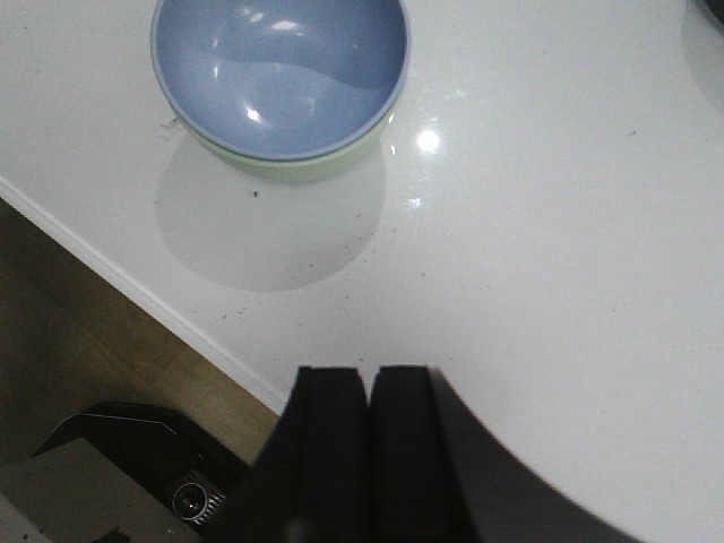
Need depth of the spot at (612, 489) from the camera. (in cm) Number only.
28.8
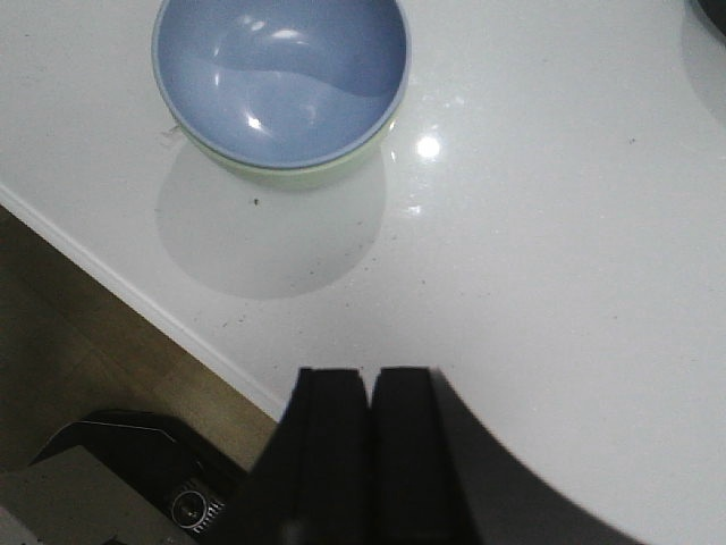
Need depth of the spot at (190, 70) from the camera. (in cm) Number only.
32.2
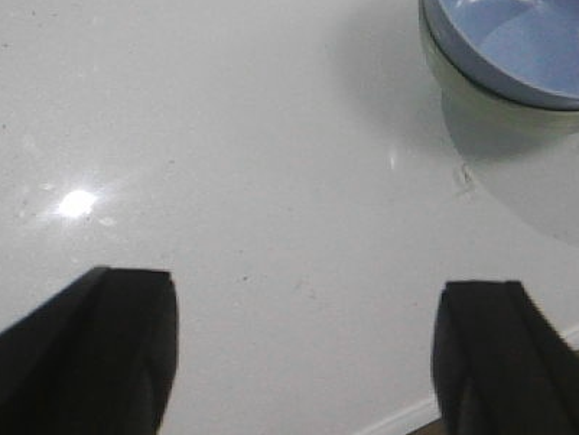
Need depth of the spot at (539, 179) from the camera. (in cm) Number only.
38.0
